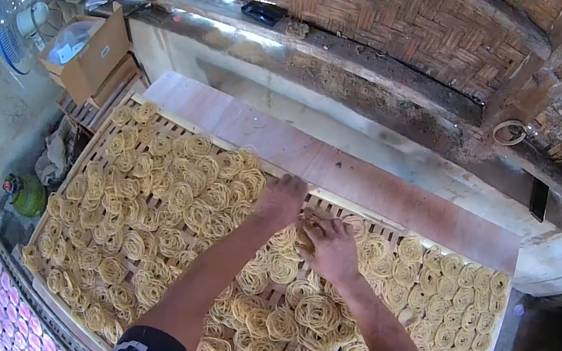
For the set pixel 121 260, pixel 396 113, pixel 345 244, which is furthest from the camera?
pixel 396 113

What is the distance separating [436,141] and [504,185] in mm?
263

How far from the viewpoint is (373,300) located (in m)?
0.427

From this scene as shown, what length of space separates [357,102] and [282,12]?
311 mm

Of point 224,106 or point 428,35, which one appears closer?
point 428,35

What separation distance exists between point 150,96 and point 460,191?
94.8 centimetres

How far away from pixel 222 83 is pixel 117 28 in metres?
0.436

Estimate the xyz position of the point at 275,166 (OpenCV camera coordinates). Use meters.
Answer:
(-0.013, -0.019, 0.642)

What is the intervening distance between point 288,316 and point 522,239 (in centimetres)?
84.5

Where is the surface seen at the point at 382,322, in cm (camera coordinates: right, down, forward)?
(15.8, 24.0, 39.3)

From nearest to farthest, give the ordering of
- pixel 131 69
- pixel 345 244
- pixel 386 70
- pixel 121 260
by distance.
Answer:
pixel 345 244 < pixel 121 260 < pixel 386 70 < pixel 131 69

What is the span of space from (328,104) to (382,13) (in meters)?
0.282

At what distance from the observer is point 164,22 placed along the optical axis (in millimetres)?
759

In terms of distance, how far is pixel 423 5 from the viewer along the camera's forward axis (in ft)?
1.522

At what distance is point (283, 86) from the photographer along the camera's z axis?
0.750 m

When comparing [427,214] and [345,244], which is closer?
[345,244]

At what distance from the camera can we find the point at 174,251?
567 mm

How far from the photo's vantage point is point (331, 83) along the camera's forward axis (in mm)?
713

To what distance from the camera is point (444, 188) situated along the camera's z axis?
741 mm

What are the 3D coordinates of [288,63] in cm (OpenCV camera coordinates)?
(1.8, -30.4, 72.9)

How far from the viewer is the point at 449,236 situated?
0.607 meters

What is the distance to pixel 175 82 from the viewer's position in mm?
753

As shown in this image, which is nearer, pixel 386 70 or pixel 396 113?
pixel 386 70
